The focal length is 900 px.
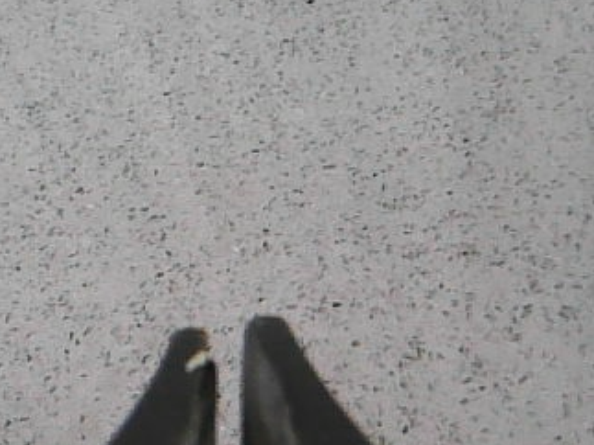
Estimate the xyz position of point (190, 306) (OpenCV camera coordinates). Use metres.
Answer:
(-0.034, 0.027, 0.292)

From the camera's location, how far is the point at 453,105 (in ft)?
1.072

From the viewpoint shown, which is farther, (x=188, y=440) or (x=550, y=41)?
(x=550, y=41)

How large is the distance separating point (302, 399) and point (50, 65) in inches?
12.13

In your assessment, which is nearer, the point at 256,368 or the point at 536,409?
the point at 256,368

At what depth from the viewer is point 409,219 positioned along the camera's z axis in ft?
0.985

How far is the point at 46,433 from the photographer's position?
27.3 centimetres

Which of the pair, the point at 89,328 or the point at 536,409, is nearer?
the point at 536,409

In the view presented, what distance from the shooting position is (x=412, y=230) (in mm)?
297

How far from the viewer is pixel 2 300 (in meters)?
0.303

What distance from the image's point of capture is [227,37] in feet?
1.198

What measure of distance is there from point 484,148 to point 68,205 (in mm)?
148

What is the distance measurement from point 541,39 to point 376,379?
0.490 feet

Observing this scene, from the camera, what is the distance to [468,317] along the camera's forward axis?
0.277m

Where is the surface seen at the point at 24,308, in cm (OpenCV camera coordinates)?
(-9.1, 2.9, 30.0)

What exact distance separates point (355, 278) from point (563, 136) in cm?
8.7

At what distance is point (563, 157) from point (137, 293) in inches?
5.80

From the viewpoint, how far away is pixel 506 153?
0.311 meters

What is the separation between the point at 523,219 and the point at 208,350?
20.8cm

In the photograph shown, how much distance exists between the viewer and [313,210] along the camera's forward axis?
308 mm

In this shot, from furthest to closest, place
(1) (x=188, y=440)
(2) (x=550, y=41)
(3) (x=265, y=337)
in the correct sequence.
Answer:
(2) (x=550, y=41) → (3) (x=265, y=337) → (1) (x=188, y=440)

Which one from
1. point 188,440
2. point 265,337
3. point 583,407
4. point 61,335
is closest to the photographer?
point 188,440

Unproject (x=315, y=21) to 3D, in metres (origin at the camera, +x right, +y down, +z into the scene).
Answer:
(0.008, -0.082, 0.363)
